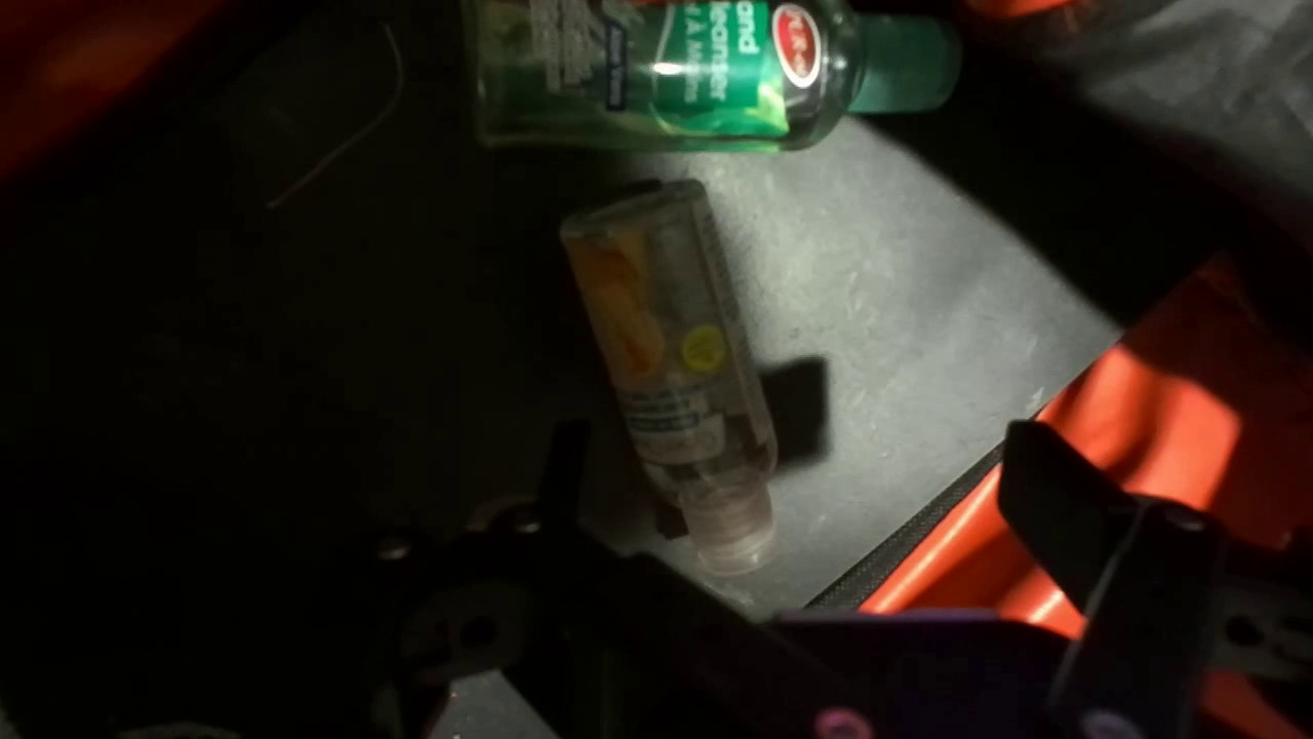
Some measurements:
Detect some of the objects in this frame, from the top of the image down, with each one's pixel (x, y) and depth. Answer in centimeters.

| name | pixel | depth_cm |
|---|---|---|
| green hand cleanser bottle | [759, 75] | 16.5 |
| clear plastic bottle | [649, 269] | 16.1 |
| orange bag | [1198, 405] | 23.6 |

